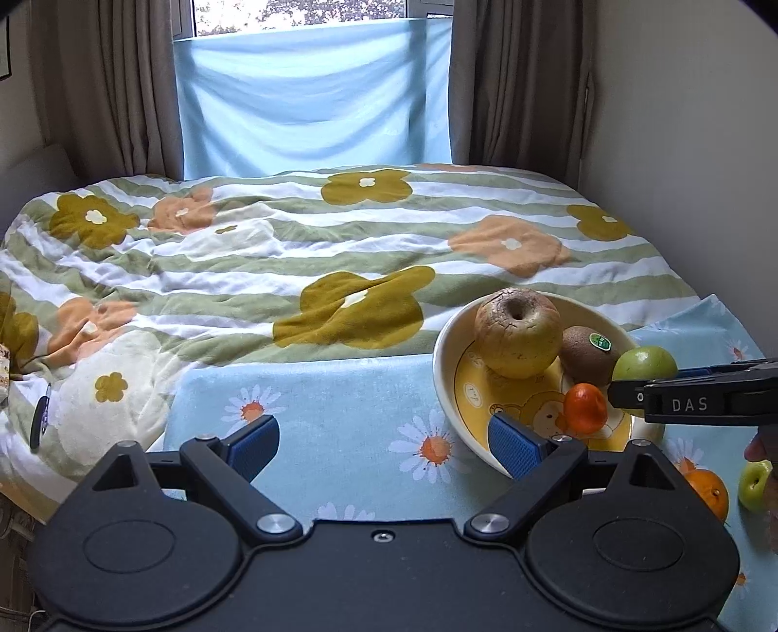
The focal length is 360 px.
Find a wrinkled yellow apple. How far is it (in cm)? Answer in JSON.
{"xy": [518, 336], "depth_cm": 24.9}
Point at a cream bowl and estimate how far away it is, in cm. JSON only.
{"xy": [450, 355], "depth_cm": 28.8}
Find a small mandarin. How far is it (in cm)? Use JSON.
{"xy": [585, 407], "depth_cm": 23.0}
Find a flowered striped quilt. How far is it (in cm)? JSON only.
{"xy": [341, 253], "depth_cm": 78.7}
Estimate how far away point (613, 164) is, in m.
1.035
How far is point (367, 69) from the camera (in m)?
1.149
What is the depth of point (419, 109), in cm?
129.1
